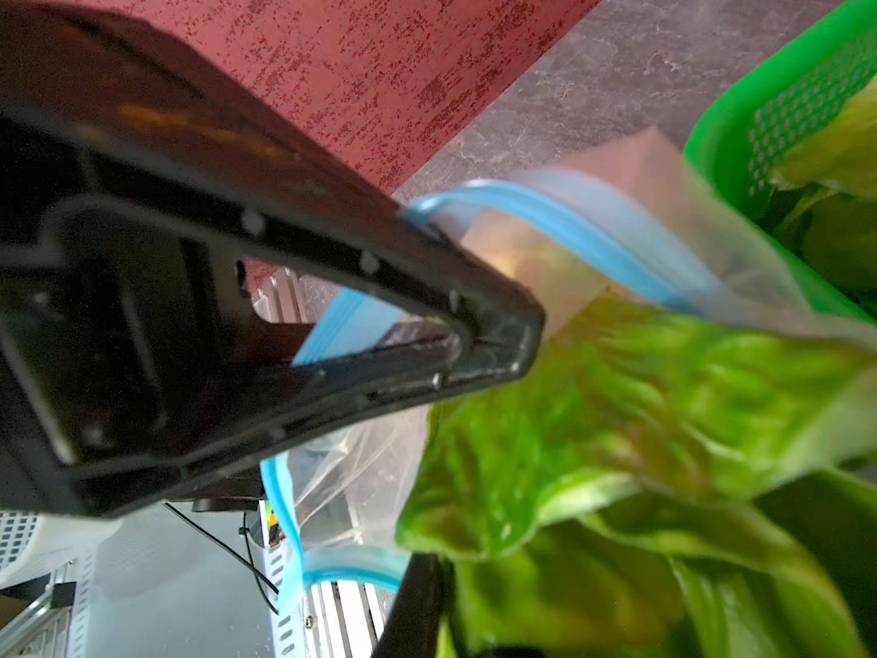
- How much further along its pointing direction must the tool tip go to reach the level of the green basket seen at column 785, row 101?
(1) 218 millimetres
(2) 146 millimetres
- (1)
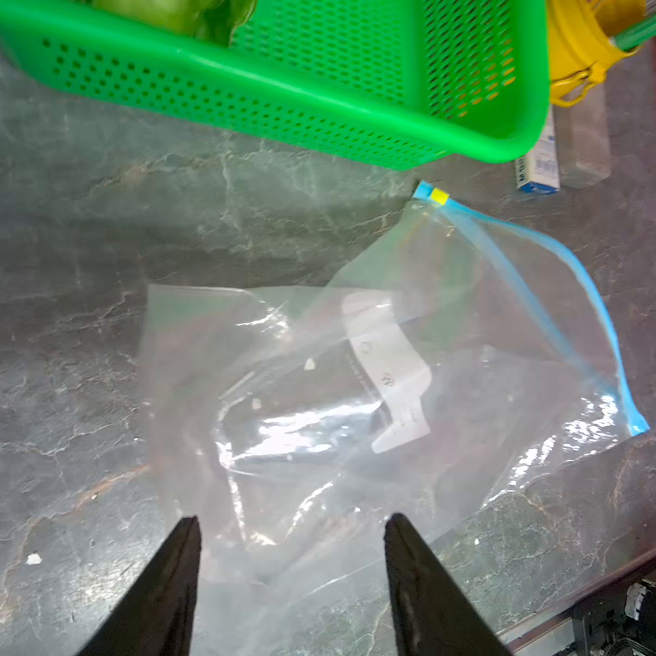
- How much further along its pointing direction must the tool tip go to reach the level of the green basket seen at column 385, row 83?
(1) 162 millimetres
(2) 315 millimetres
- (2)
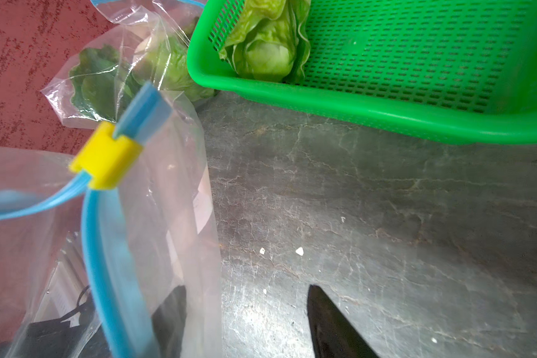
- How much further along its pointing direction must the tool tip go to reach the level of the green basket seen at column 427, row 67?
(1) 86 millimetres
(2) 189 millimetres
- (2)
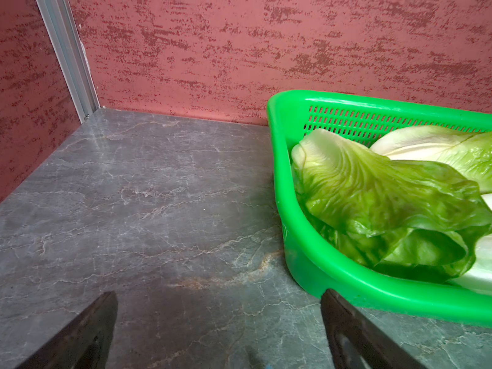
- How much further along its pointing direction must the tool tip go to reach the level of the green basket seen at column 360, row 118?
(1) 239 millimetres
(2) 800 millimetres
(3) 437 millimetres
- (1)
